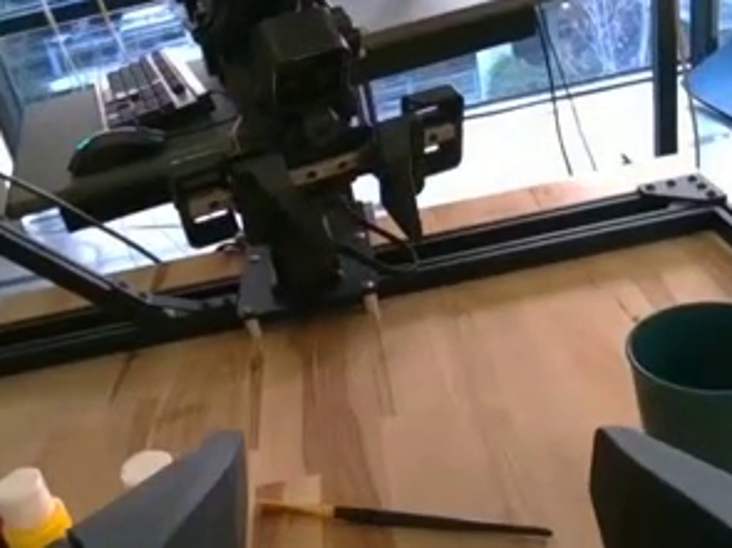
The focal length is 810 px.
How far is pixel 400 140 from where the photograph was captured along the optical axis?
0.476 metres

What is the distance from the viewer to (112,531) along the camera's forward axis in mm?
72

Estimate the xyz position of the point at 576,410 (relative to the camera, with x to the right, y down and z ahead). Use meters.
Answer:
(0.140, 0.091, 0.531)

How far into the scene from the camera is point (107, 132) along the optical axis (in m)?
1.019

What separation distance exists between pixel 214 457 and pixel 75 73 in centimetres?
381.2

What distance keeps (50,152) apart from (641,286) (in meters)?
0.842

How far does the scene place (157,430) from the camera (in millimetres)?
607

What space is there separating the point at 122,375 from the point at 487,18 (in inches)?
27.23

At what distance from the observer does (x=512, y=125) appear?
3486 mm

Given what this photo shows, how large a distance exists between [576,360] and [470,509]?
16.3 cm

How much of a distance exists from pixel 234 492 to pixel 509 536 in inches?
15.23

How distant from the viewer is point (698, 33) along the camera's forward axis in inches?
137.47

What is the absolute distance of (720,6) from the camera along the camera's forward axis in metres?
3.429

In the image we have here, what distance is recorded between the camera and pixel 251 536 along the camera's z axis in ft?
1.589

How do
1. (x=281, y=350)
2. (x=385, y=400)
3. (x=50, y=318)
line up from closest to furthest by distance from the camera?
(x=385, y=400), (x=281, y=350), (x=50, y=318)

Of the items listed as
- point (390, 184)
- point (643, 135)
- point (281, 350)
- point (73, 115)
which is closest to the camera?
point (390, 184)

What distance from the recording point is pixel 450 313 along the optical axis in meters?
0.675

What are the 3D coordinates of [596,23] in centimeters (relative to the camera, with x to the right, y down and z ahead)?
(100.4, -108.8, 356.7)

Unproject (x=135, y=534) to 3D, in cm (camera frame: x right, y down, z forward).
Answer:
(-2.1, 2.4, 7.1)

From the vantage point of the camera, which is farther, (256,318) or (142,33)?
(142,33)

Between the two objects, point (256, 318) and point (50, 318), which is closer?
point (256, 318)

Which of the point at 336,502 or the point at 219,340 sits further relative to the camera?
the point at 219,340

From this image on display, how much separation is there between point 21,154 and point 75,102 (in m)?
0.256
